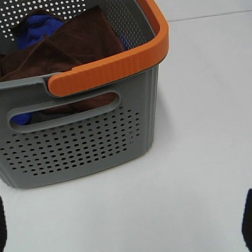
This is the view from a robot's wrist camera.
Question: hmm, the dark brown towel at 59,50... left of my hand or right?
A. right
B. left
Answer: B.

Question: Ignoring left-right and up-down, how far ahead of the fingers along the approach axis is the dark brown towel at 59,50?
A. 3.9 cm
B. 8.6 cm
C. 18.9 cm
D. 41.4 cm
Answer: D.

